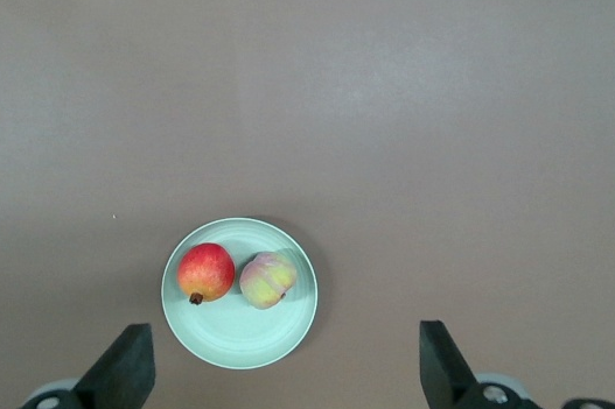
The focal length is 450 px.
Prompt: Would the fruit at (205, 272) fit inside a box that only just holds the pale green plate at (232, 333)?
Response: Yes.

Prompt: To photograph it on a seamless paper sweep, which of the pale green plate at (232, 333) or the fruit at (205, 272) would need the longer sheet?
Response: The pale green plate.

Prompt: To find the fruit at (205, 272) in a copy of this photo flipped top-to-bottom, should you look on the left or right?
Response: Left.

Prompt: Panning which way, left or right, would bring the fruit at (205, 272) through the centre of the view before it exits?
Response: Left.

